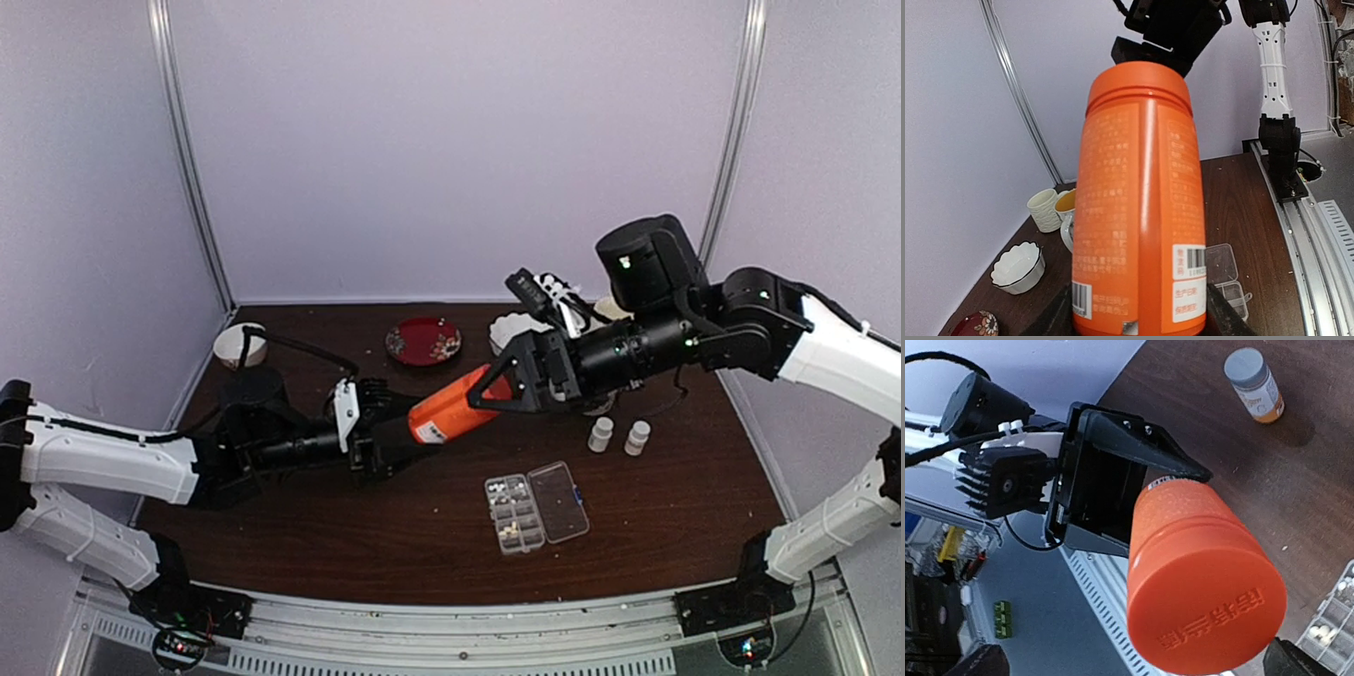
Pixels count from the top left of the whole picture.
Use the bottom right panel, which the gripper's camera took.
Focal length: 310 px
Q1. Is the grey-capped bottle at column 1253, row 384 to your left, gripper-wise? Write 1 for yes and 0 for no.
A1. 0

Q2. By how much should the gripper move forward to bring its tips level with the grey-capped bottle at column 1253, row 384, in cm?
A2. approx. 30.0 cm

